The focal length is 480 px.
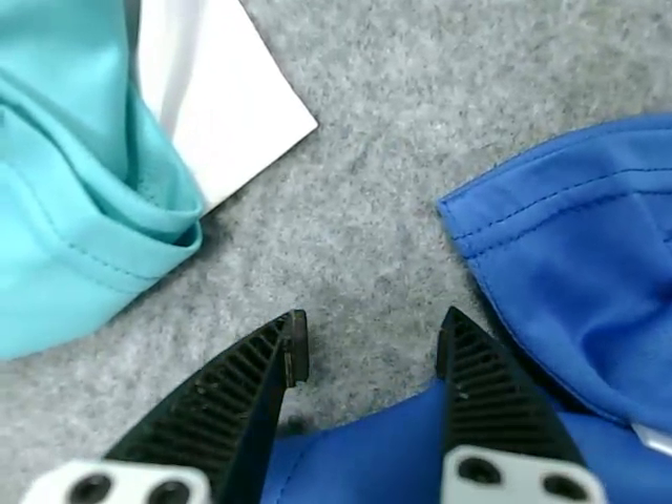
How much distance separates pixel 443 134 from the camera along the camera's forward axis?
0.129m

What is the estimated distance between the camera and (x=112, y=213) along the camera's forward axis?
3.99 inches

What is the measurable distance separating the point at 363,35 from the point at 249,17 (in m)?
0.030

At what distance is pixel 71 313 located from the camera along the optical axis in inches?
4.52

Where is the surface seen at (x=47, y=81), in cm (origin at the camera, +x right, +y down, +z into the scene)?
(-5.7, -3.4, 9.9)

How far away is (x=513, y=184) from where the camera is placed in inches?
4.75

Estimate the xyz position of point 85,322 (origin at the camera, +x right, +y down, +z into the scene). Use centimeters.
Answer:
(-5.9, 1.9, 11.9)

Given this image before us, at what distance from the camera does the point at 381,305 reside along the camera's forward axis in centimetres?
13.3

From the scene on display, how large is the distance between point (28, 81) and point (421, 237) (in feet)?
0.324

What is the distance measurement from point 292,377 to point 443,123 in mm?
78

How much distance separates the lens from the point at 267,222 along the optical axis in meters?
0.130

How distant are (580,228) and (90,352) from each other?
0.437ft

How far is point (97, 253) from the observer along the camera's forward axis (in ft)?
0.342

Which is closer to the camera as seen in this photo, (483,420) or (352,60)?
(483,420)

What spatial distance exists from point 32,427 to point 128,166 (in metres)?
0.081

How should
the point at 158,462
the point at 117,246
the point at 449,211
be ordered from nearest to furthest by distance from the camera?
the point at 158,462 → the point at 117,246 → the point at 449,211

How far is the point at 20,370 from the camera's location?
13.2cm

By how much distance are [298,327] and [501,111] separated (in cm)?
7.9

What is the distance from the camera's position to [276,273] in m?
0.131

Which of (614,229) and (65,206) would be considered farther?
(614,229)

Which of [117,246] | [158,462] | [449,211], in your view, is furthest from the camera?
[449,211]

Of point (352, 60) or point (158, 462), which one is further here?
point (352, 60)

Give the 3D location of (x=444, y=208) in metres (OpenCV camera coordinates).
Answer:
(0.032, -0.010, 0.127)
